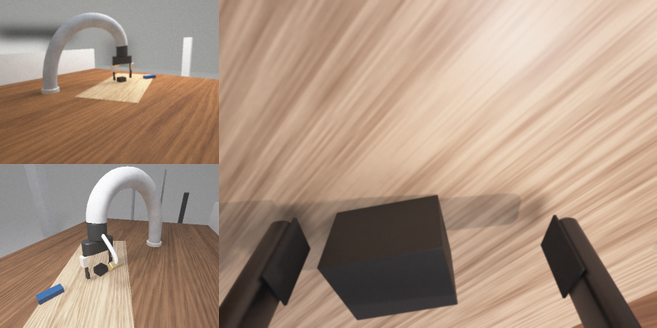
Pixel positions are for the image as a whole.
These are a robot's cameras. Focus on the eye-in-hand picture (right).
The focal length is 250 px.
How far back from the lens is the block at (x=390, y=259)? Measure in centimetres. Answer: Roughly 9.3 centimetres
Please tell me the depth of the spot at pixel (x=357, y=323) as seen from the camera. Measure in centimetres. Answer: Roughly 17.7 centimetres
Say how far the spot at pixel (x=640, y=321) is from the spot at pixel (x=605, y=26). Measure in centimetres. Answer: Roughly 24.5 centimetres
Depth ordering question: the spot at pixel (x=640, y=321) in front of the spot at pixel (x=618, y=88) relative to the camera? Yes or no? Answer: No
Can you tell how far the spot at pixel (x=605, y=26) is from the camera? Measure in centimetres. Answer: Roughly 8.1 centimetres
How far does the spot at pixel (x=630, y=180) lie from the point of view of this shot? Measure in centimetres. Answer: Roughly 11.9 centimetres
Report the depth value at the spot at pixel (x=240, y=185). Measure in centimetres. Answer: Roughly 10.5 centimetres
